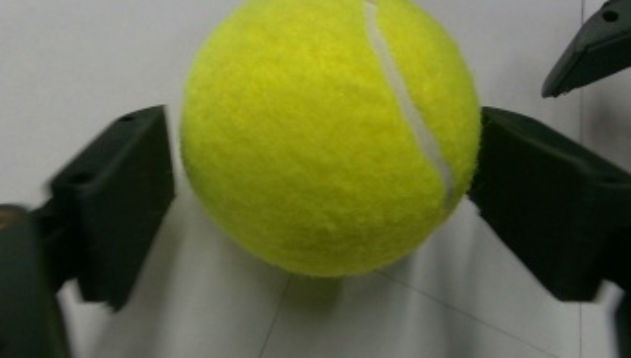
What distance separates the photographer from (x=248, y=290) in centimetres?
10.8

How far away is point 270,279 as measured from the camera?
11.1 centimetres

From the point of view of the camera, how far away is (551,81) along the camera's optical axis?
108mm

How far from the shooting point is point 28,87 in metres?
0.113

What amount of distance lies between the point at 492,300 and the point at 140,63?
13.7cm

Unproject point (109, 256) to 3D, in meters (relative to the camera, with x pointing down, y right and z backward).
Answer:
(0.014, -0.037, -0.069)

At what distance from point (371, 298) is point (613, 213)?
2.60 inches

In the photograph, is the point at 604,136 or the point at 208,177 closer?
the point at 208,177

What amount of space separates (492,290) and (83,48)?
15.3 cm

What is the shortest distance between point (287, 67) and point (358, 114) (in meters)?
0.014

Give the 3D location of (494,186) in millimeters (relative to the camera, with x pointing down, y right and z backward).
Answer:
(2, 39, -90)

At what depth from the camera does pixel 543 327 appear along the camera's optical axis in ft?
0.427

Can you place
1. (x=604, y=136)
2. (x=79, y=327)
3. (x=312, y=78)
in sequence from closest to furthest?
(x=312, y=78) < (x=79, y=327) < (x=604, y=136)

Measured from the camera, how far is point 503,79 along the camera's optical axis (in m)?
0.178

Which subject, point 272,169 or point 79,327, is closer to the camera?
point 272,169

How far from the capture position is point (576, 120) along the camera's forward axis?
179 mm

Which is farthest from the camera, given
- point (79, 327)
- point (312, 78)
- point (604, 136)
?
point (604, 136)

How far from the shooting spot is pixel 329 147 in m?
0.065

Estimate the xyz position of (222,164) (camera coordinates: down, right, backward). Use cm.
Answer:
(-0.3, -1.7, -7.0)

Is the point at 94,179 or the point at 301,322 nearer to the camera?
the point at 94,179

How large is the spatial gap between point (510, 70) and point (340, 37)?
0.146m

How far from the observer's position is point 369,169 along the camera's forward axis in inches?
2.62

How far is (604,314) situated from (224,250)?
128mm
